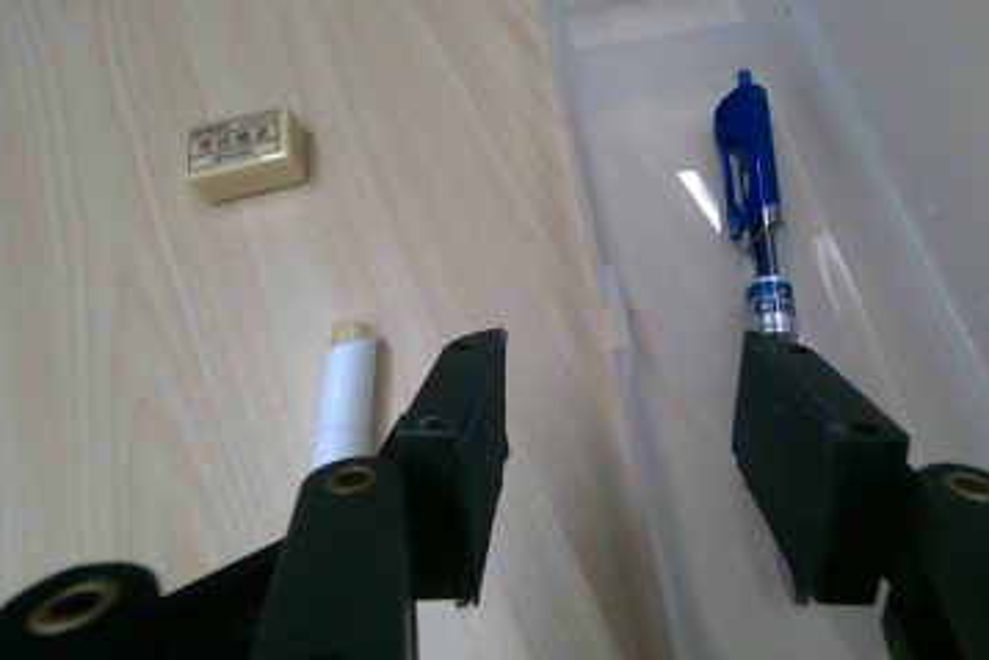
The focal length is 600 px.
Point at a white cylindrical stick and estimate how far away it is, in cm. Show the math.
Pixel: (349, 363)
Endpoints: (322, 394), (372, 397)
Size in pixels = √((372 − 322)² + (397 − 394)²) = 50 px
Real size ≈ 1.2 cm
Depth = focal length × real size / size in pixels = 600 × 1.2 / 50 = 14.4 cm
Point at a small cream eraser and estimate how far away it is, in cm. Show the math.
Pixel: (247, 150)
Endpoints: (235, 116), (252, 192)
Size in pixels = √((252 − 235)² + (192 − 116)²) = 78 px
Real size ≈ 2.4 cm
Depth = focal length × real size / size in pixels = 600 × 2.4 / 78 = 18.5 cm
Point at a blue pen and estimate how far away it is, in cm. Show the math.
Pixel: (744, 142)
Endpoints: (727, 209), (777, 203)
Size in pixels = √((777 − 727)² + (209 − 203)²) = 50 px
Real size ≈ 1.3 cm
Depth = focal length × real size / size in pixels = 600 × 1.3 / 50 = 15.6 cm
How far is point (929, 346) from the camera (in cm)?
15.3
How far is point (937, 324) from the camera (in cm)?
15.5
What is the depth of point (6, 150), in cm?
20.3
